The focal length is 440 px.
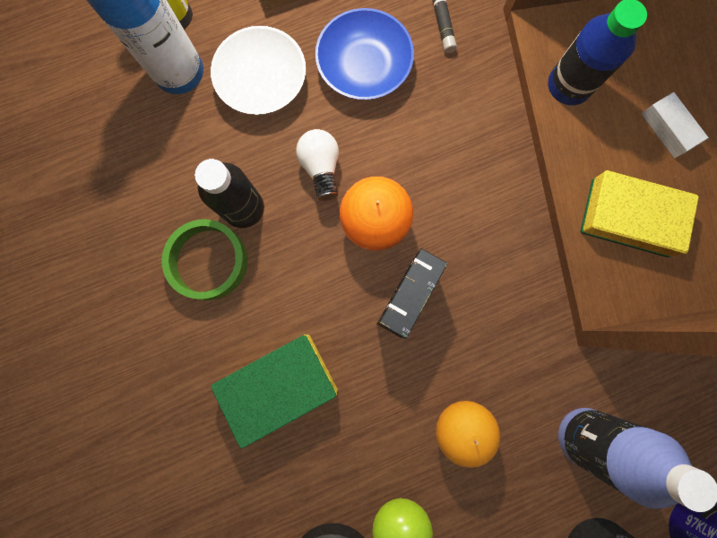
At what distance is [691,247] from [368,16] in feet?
1.539

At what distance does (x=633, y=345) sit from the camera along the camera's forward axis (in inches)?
15.90

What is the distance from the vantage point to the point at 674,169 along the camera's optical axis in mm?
517

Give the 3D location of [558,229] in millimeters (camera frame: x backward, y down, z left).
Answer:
(-511, -45, -232)

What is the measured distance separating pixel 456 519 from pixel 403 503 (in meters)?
0.076

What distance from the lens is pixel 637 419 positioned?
49.6cm

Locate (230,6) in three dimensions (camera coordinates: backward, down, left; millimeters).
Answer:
(-568, -338, 165)

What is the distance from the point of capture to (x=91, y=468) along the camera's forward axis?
49.2 centimetres

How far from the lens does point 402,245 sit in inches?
20.65

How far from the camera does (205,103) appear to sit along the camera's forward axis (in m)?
0.550

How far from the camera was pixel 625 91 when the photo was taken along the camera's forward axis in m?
0.530

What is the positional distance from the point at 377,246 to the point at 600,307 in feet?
0.856

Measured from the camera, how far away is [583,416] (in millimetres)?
471

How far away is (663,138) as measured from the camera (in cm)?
51.6

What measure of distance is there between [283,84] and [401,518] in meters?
0.508

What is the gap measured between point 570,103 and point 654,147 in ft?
0.366

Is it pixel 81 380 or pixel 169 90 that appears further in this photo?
pixel 169 90

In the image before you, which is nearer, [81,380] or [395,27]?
[81,380]

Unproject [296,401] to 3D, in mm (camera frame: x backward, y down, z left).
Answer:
(-464, 139, 66)

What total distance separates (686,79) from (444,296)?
15.56 inches
